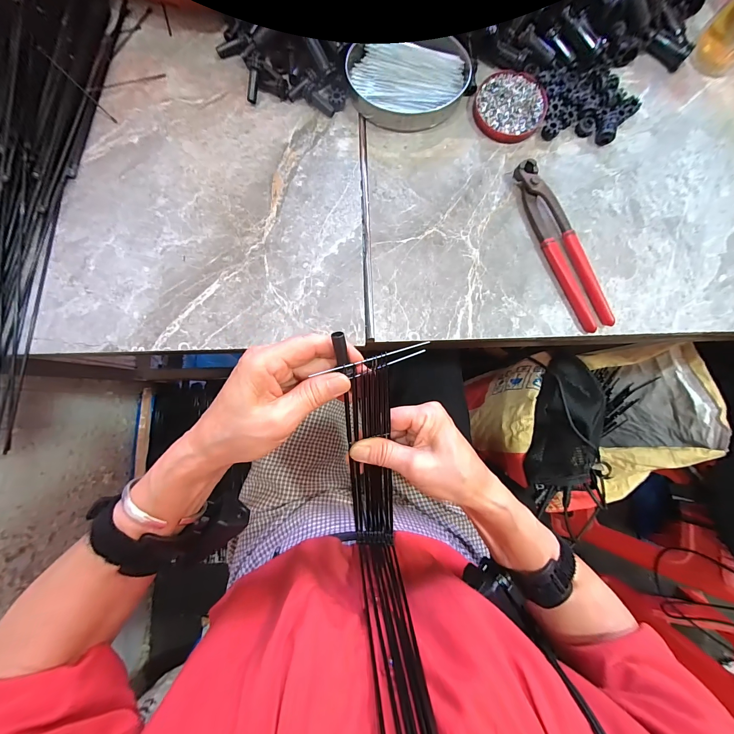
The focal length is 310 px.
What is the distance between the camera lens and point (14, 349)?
0.316m

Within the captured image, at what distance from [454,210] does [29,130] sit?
0.452m

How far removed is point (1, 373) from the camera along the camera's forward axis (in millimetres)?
311

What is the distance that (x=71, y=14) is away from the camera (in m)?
0.337

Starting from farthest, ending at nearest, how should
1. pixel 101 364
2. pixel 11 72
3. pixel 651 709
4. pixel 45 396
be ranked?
1. pixel 101 364
2. pixel 45 396
3. pixel 11 72
4. pixel 651 709

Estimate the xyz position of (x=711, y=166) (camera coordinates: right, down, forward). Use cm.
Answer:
(40.7, -23.7, 36.6)

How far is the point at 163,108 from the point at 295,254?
0.228 m

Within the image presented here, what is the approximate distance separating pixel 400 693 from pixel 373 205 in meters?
0.408

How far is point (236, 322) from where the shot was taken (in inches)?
13.04

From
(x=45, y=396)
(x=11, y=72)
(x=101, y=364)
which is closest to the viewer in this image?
(x=11, y=72)

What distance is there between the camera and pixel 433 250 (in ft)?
1.142

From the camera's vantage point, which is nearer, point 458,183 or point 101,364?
point 458,183

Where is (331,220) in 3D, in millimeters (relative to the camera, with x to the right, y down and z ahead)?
(-39, -164, 348)

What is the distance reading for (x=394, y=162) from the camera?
35.8cm

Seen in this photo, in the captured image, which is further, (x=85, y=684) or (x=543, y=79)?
(x=543, y=79)

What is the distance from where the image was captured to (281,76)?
0.351 meters

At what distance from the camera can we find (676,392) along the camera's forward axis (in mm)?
572

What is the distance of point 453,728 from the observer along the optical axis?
158 millimetres

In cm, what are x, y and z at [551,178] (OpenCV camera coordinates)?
(21.4, -21.9, 36.0)

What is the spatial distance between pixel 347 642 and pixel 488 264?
36.3 centimetres

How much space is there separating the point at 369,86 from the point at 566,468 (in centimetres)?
57.9

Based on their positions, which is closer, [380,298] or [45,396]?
[380,298]

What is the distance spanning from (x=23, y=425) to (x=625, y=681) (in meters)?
0.973
